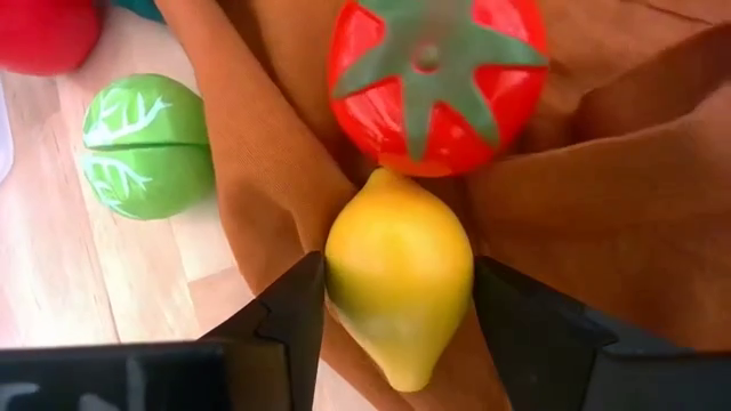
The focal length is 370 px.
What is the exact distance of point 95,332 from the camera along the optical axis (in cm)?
17.9

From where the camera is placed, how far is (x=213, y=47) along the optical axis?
0.114 metres

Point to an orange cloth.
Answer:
(594, 195)

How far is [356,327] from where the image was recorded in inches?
3.76

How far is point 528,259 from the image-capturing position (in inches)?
4.52

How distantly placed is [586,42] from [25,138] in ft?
0.842

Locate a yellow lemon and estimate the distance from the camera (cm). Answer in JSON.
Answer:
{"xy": [399, 268], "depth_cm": 8.8}

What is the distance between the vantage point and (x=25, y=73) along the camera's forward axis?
162mm

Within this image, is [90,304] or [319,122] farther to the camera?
[90,304]

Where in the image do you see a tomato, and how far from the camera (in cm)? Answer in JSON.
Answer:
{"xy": [434, 79], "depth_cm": 7.5}

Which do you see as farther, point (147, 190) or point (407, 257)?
point (147, 190)

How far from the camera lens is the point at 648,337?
6.4cm

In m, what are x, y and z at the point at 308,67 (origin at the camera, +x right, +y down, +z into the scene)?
(-0.018, -0.046, 0.122)

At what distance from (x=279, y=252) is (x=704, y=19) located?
5.37 inches

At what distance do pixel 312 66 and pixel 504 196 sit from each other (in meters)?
0.073

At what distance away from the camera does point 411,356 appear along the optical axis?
0.302 feet

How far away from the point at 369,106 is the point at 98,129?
0.090 m

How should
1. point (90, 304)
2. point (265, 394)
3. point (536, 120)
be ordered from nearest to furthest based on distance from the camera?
point (265, 394) < point (536, 120) < point (90, 304)

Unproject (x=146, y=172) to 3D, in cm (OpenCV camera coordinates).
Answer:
(-6.9, -1.1, 11.7)

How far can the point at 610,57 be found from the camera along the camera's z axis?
0.103 metres
